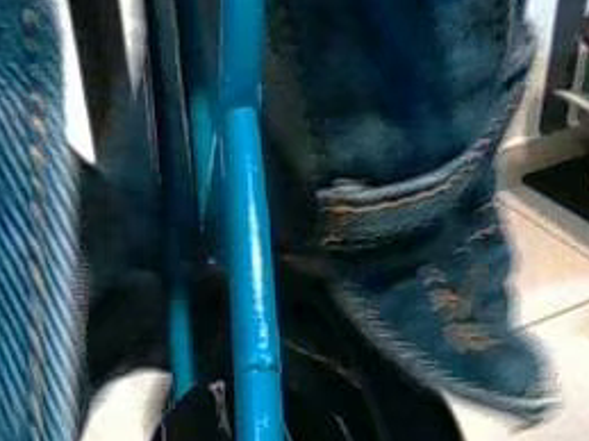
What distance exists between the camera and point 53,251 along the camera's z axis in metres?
0.115

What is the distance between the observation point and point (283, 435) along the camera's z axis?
0.085 metres

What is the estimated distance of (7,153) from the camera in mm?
116

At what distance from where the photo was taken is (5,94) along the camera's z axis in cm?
11.7

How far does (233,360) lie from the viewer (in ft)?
0.298

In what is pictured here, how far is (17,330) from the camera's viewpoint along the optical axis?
112 millimetres

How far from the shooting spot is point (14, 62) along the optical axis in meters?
0.119

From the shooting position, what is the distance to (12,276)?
0.371ft
